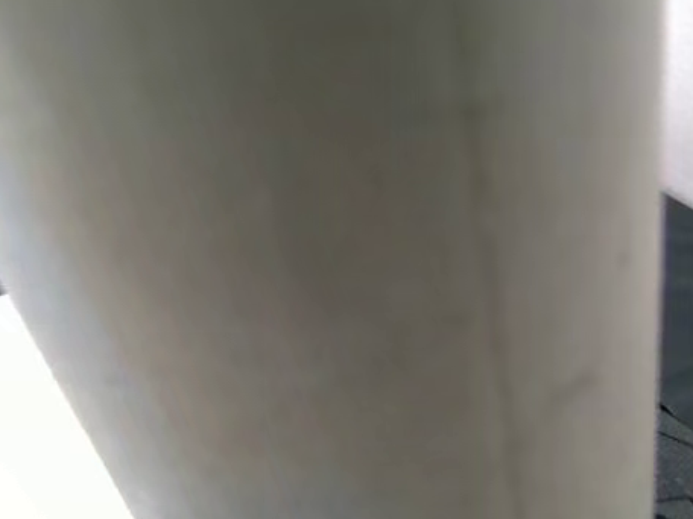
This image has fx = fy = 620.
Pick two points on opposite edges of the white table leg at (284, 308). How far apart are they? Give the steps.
True size ≈ 5.7 cm
Edges: (17, 308), (658, 308)
Size in pixels = 658 − 17 = 641 px
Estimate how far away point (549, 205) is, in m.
0.046
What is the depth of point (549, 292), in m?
0.049
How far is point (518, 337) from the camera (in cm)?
4.9
